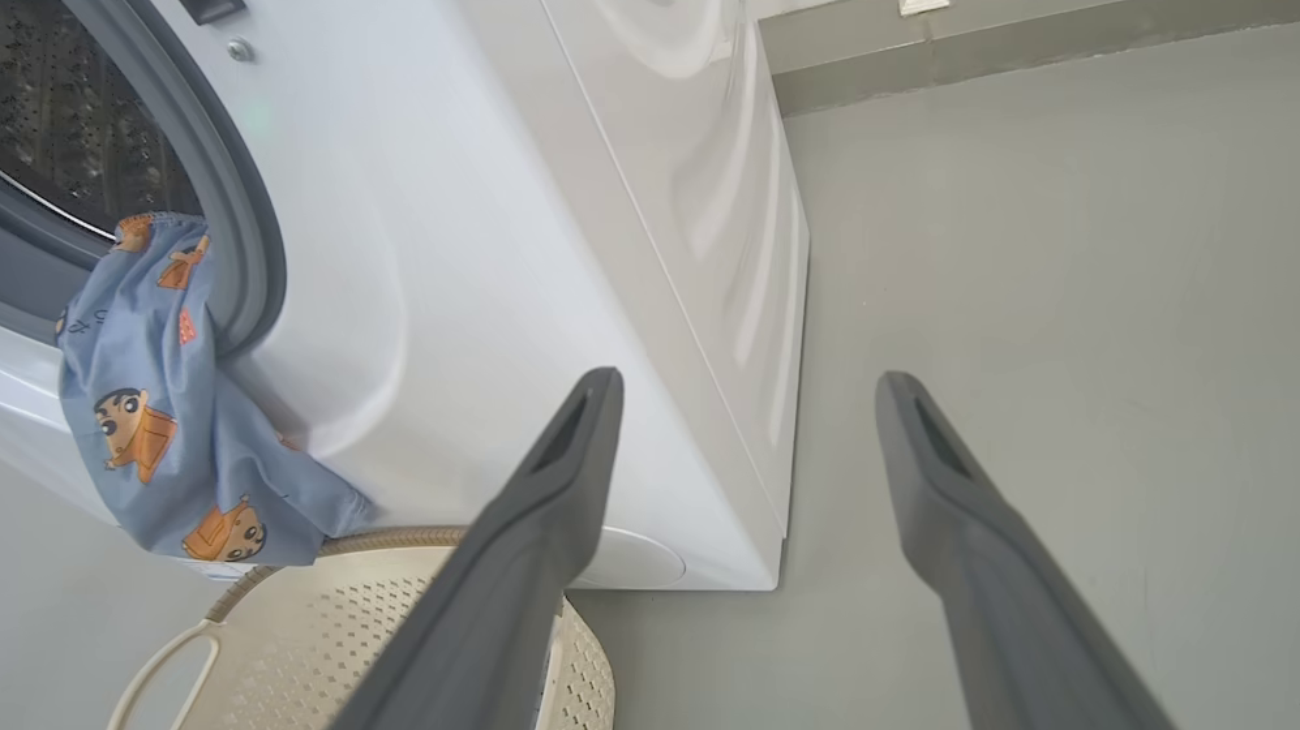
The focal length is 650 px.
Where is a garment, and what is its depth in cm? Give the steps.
Position in the image: (217, 494)
Opposite edges: (98, 266), (272, 563)
Size in pixels = sqrt((272 - 98)^2 + (563 - 266)^2) = 344 px
Real size: about 20.0 cm
Distance = focal length * real size / size in pixels = 650 * 20.0 / 344 = 37.8 cm
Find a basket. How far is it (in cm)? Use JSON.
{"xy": [297, 638], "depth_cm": 45.8}
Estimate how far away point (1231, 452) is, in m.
0.43
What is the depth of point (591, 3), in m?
0.26
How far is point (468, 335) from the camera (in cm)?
28.4
